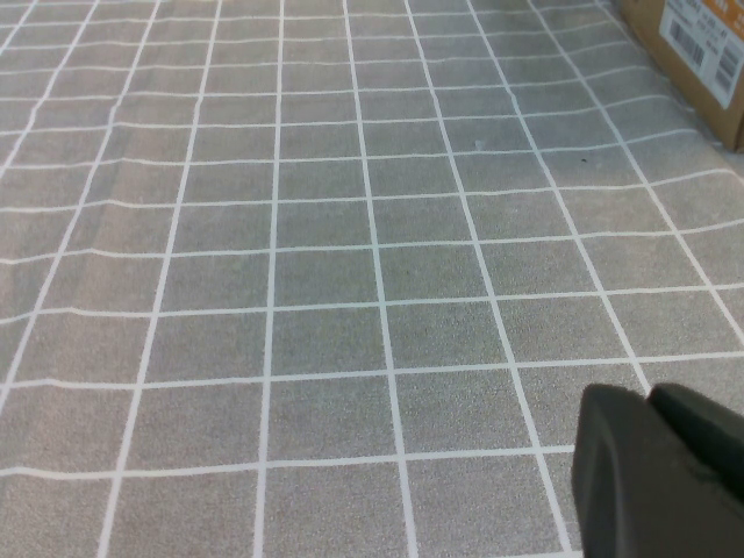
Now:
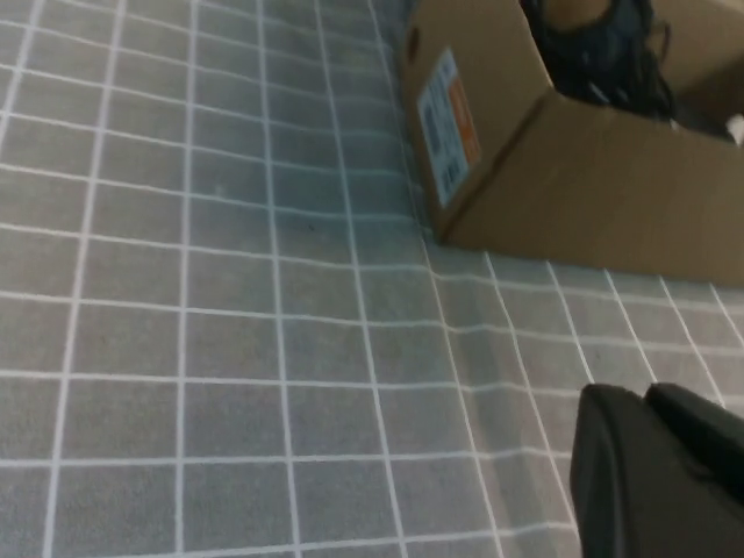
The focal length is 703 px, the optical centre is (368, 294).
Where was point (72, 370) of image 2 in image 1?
[387, 299]
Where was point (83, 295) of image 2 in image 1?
[380, 242]
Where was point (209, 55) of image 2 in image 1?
[437, 49]
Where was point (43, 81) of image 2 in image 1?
[302, 97]
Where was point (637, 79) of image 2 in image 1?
out of view
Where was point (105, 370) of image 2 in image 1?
[417, 299]
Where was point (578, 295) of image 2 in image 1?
out of view
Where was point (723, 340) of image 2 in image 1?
out of view
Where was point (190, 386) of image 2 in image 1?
[502, 303]
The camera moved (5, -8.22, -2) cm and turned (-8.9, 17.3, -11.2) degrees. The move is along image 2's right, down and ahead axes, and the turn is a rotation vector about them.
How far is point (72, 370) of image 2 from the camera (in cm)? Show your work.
In image 1: (387, 299)
Lens distortion: small
With the camera's turn undone = (387, 299) rotated by (8.9, -17.3, 11.2) degrees = (179, 169)
Disparity in y = 169 - 370 = -201 px
Pixels from centre = 169 - 294 = -125 px
Depth = (focal length * move down - pixels from centre * move ahead) / disparity = (703 * (-8.22) - (-125) * (-2)) / (-201) = (-5778.66 - 250) / (-201) = -6028.66 / (-201) = 30.0 cm
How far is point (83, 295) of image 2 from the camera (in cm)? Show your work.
In image 1: (380, 242)
Lens distortion: small
With the camera's turn undone = (380, 242) rotated by (8.9, -17.3, 11.2) degrees = (183, 107)
Disparity in y = 107 - 295 = -188 px
Pixels from centre = 107 - 294 = -187 px
Depth = (focal length * move down - pixels from centre * move ahead) / disparity = (703 * (-8.22) - (-187) * (-2)) / (-188) = (-5778.66 - 374) / (-188) = -6152.66 / (-188) = 32.7 cm
